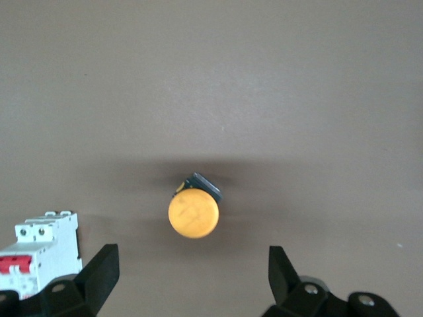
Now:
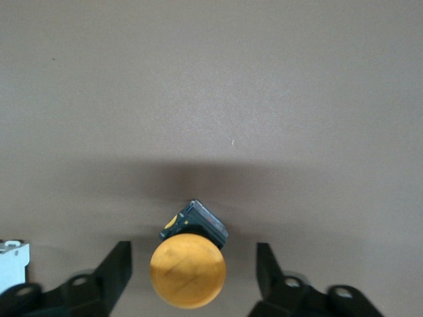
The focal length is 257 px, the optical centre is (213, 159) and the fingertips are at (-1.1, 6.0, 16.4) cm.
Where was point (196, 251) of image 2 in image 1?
[198, 199]
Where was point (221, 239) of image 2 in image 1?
[217, 197]
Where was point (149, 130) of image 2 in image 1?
[159, 123]
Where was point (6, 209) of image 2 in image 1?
[57, 189]
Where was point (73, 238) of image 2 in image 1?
[108, 208]
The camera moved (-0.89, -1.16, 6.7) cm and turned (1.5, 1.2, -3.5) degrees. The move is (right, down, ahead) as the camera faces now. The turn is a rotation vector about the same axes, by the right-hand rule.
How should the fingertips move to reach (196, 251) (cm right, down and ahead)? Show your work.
Same point in image 1: (198, 199)
Lens distortion: small
With the camera's turn undone = (198, 199) rotated by (-1.5, -1.2, 3.5) degrees = (190, 205)
Disparity in y = 205 - 251 = -46 px
Pixels from centre = 205 - 159 = 46 px
Depth = (focal length × move down - pixels from centre × move ahead) / disparity = (257 × (-1.16) - 46 × 6.7) / (-46) = (-298.12 - 308.2) / (-46) = -606.32 / (-46) = 13.2 cm
Right of the camera = (x - centre x) × depth / focal length = (196 - 213) × 13.2 / 257 = -0.9 cm
Down from the camera = (y - centre y) × depth / focal length = (251 - 159) × 13.2 / 257 = 4.7 cm
From the fingertips = (right, down, depth) - fingertips = (-0.9, 4.7, 13.2) - (-1.1, 6.0, 16.4) = (0.2, -1.3, -3.2) cm
If I closed now, would that point be between the fingertips? maybe
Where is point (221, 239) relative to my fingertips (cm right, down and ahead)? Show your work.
Same point in image 1: (217, 197)
Lens distortion: small
With the camera's turn undone = (217, 197) rotated by (-1.5, -1.2, 3.5) degrees = (209, 204)
Disparity in y = 204 - 239 = -35 px
Pixels from centre = 204 - 159 = 45 px
Depth = (focal length × move down - pixels from centre × move ahead) / disparity = (257 × (-1.16) - 45 × 6.7) / (-35) = (-298.12 - 301.5) / (-35) = -599.62 / (-35) = 17.1 cm
Right of the camera = (x - centre x) × depth / focal length = (221 - 213) × 17.1 / 257 = 0.5 cm
Down from the camera = (y - centre y) × depth / focal length = (239 - 159) × 17.1 / 257 = 5.3 cm
From the fingertips = (right, down, depth) - fingertips = (0.5, 5.3, 17.1) - (-1.1, 6.0, 16.4) = (1.6, -0.7, 0.7) cm
If I closed now, would that point be between the fingertips? maybe
